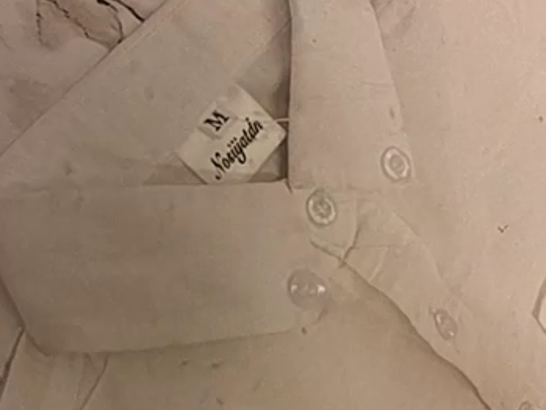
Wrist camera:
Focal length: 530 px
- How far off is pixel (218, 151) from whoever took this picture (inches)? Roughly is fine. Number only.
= 7
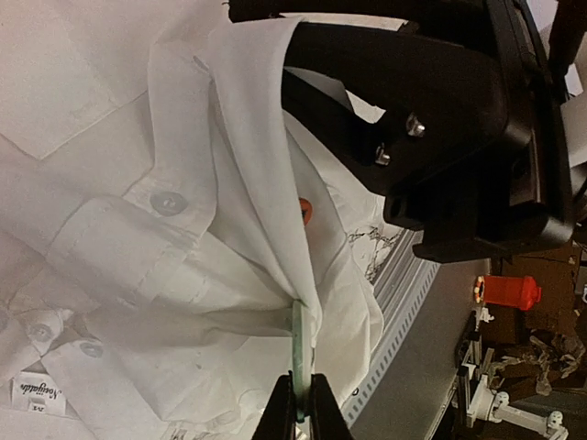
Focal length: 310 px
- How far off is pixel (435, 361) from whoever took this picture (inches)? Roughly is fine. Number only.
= 20
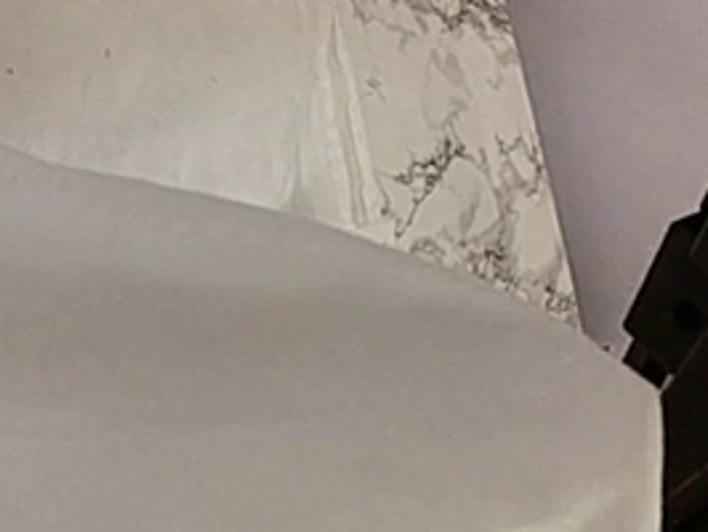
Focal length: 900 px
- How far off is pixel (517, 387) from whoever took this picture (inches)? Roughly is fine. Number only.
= 4
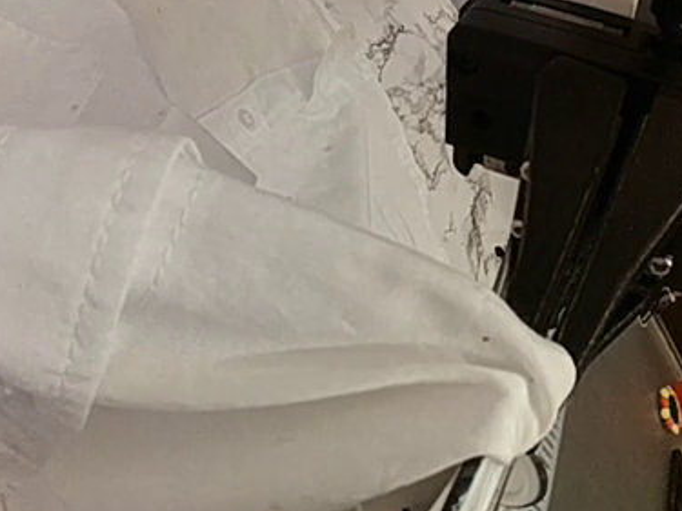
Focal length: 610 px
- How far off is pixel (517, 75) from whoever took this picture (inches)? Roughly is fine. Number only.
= 5
